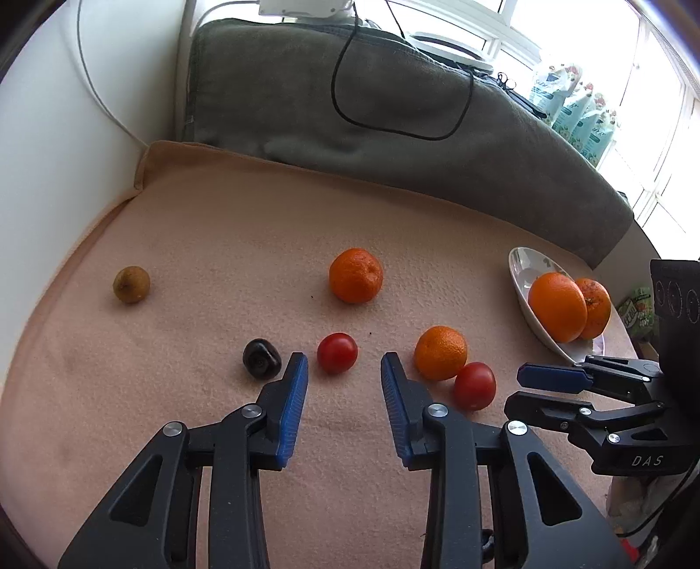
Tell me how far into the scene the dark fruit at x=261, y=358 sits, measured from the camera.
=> 14.0 cm
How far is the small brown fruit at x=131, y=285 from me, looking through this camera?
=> 14.3 cm
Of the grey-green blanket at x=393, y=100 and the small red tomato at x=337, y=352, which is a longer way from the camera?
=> the grey-green blanket
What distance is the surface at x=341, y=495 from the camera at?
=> 11.2 cm
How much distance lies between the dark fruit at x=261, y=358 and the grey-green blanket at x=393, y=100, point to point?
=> 28.7 cm
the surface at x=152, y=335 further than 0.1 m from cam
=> yes
